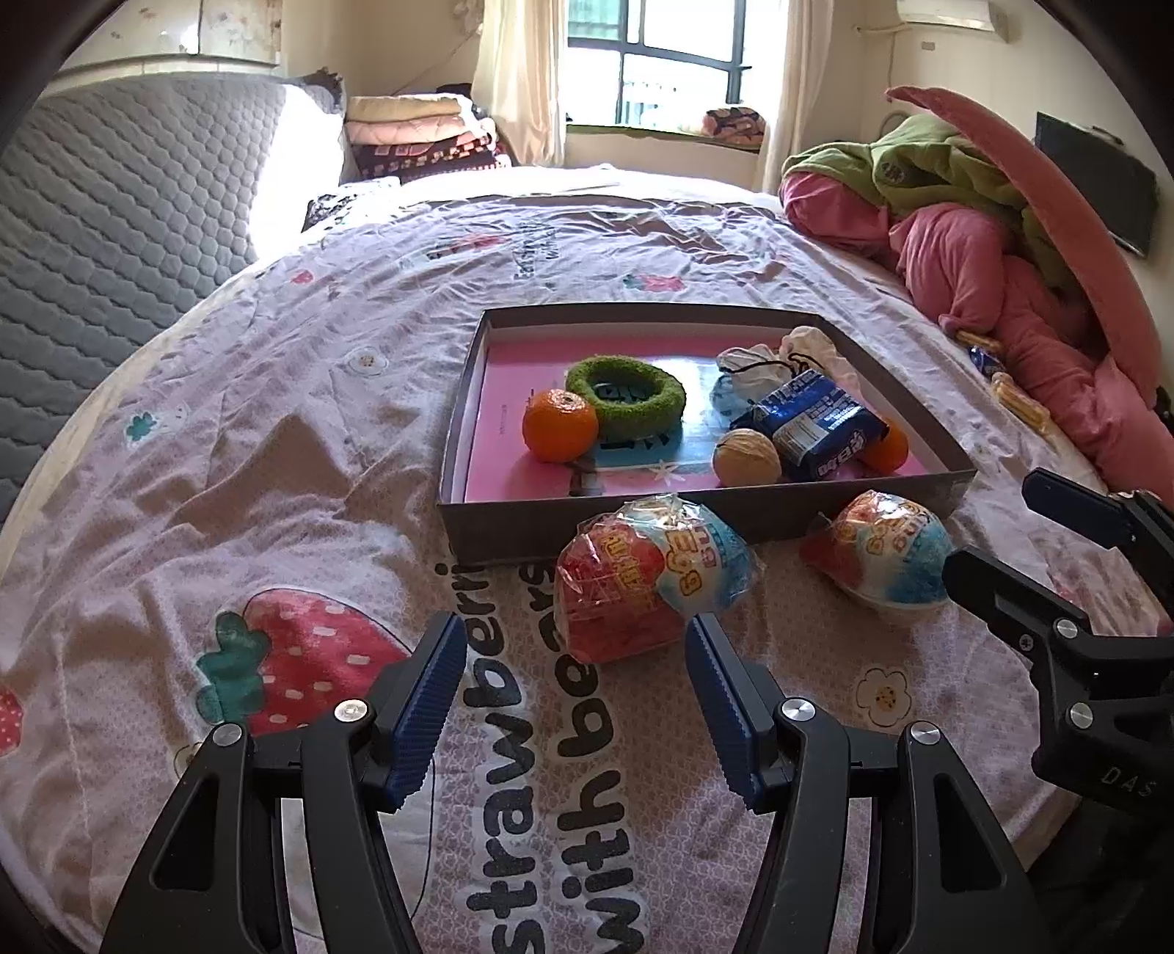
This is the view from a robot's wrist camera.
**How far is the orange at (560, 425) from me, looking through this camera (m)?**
0.224 metres

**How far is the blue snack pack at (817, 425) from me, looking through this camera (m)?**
0.215 metres

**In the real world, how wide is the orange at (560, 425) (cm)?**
3.9 centimetres

